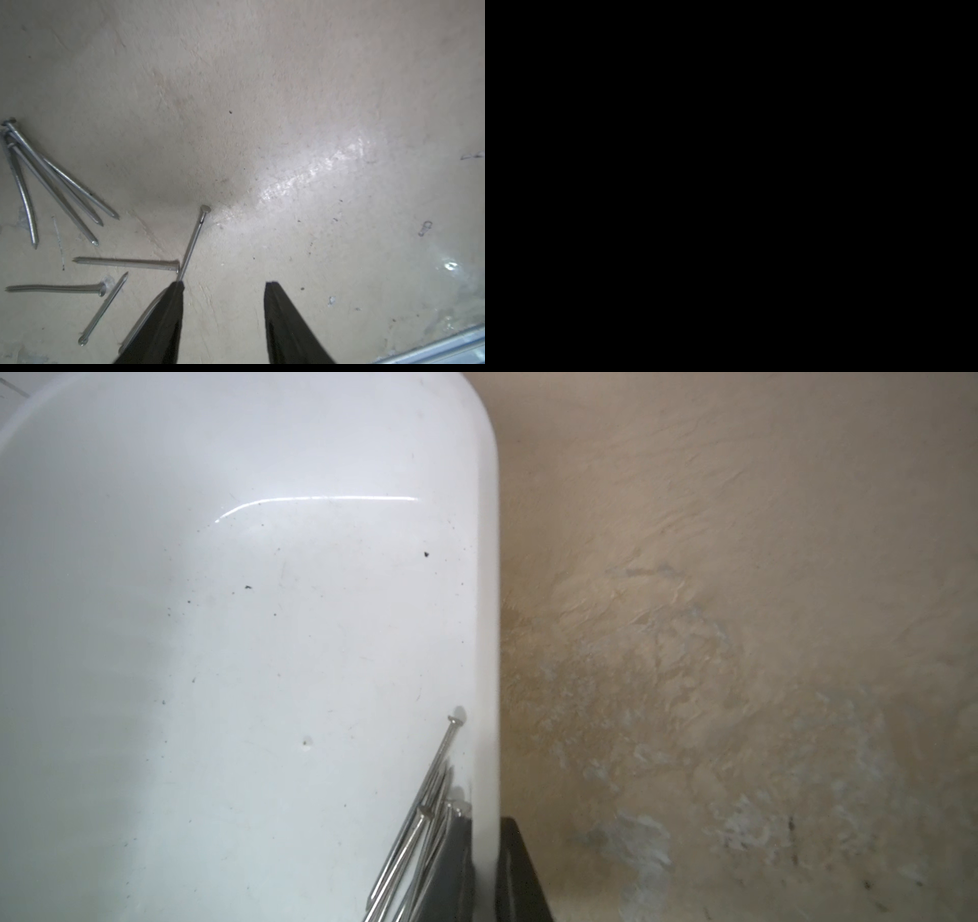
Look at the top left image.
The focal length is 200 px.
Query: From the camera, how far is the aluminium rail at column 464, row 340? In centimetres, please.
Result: 17.1
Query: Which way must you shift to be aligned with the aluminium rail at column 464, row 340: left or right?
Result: right
